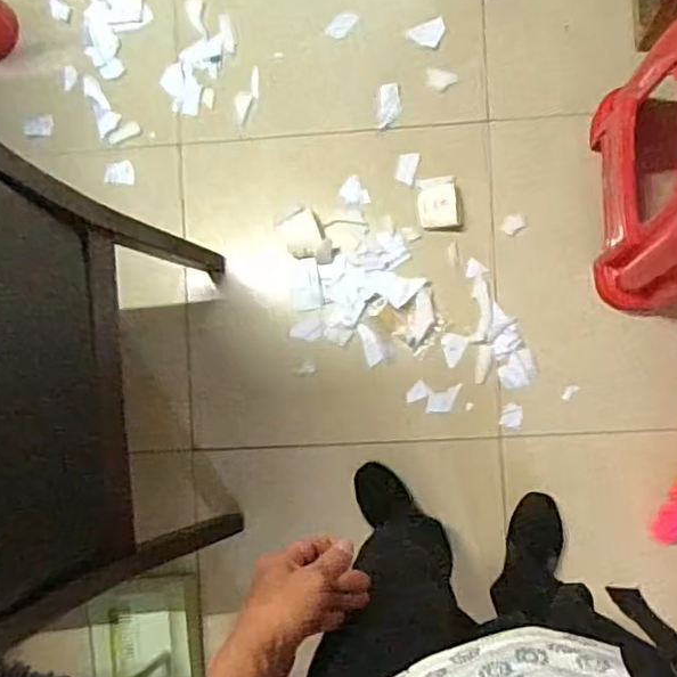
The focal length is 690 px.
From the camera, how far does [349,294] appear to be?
1284mm

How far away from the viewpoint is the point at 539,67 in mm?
1270

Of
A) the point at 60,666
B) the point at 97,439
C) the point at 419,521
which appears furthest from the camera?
the point at 60,666

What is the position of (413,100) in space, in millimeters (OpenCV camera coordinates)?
(145, -431, 1304)

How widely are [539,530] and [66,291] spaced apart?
84.5 cm

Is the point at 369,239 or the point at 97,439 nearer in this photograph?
the point at 97,439

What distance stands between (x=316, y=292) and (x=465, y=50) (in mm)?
516

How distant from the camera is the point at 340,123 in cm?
132.4

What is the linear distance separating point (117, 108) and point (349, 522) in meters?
0.894

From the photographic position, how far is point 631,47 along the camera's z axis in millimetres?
1234

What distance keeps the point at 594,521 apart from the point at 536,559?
0.140 meters

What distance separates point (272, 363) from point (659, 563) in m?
0.808

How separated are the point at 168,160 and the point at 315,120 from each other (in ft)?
0.941

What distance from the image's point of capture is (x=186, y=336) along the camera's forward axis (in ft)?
4.337

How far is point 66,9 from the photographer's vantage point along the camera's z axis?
1.412 metres

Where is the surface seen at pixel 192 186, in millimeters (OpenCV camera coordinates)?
(-266, -278, 1358)

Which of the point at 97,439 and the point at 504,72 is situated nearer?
the point at 97,439

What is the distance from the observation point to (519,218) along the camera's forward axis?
120.8 centimetres

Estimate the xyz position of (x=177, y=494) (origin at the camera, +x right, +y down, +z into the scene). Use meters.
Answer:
(-0.299, 0.299, 1.308)

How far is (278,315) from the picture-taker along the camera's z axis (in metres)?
1.316

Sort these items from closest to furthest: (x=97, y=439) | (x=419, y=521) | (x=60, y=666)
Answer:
(x=97, y=439), (x=419, y=521), (x=60, y=666)

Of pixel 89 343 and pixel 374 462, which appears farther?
pixel 374 462

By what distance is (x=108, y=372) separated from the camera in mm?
994
